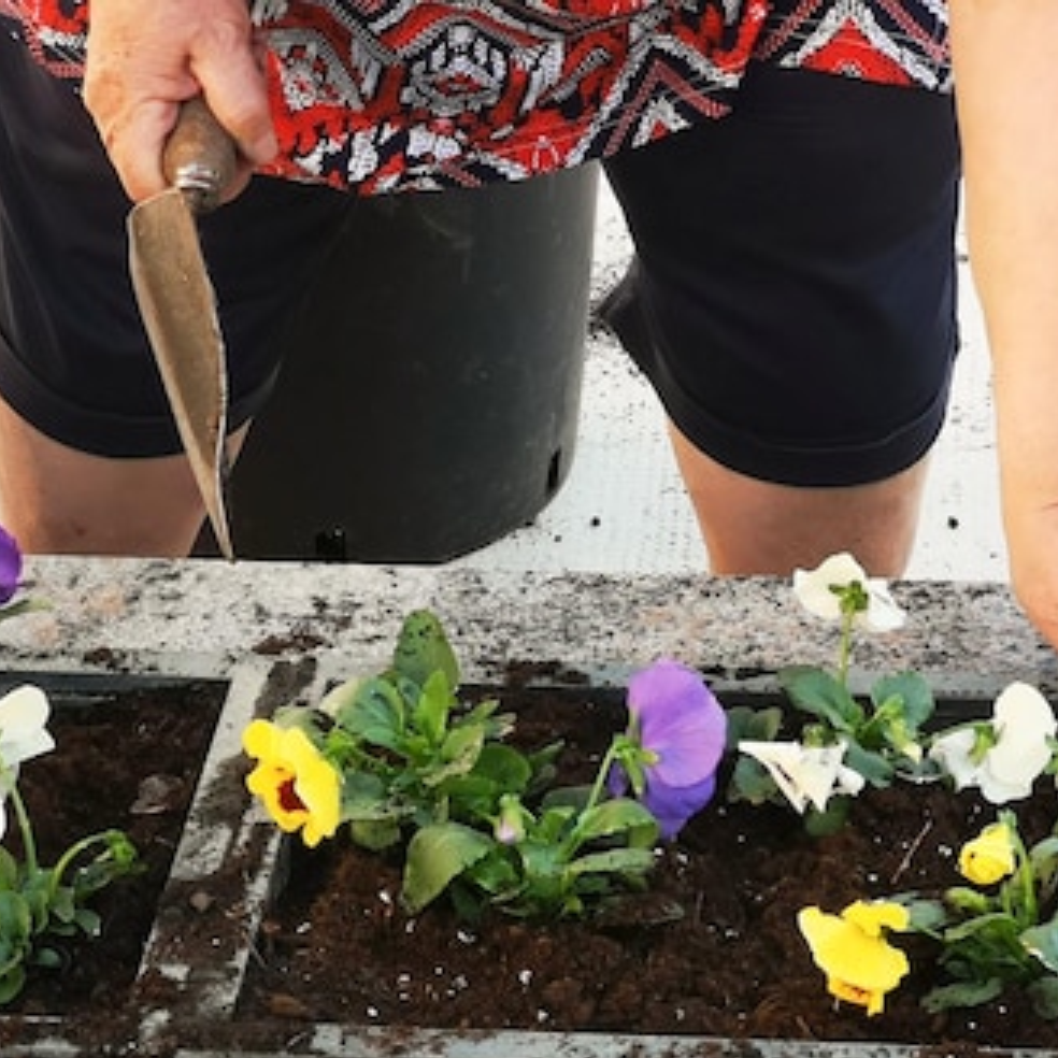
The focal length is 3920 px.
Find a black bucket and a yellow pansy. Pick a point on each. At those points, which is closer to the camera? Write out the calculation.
Black bucket: pixel (427, 379), depth ≈ 235.4 cm
Yellow pansy: pixel (291, 778), depth ≈ 156.7 cm
Comparison: 156.7 < 235.4
Closer to the camera: yellow pansy
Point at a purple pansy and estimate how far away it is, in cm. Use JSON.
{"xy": [675, 743], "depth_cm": 160.3}
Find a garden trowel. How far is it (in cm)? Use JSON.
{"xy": [188, 298], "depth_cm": 163.2}
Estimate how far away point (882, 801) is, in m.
1.655
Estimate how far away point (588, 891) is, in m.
1.594
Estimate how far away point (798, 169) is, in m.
1.890
